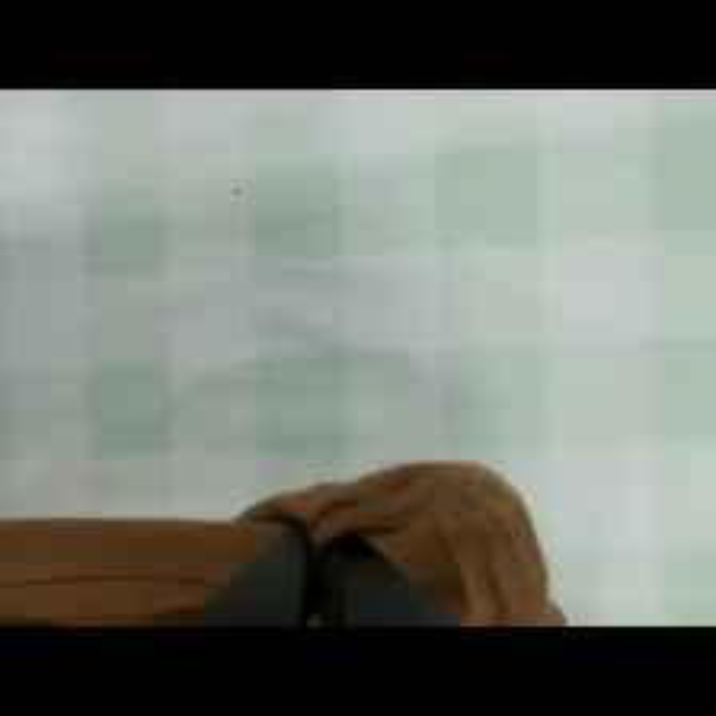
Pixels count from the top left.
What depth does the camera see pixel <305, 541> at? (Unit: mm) Its depth is about 177 mm.
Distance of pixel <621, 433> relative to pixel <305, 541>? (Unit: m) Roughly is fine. About 0.16 m apart.
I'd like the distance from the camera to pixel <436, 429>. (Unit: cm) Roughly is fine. Estimated at 29 cm.
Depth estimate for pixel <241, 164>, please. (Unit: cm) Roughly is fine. 30 cm, roughly.
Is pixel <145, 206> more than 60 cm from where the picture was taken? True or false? False.
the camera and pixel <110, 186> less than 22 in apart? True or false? True.
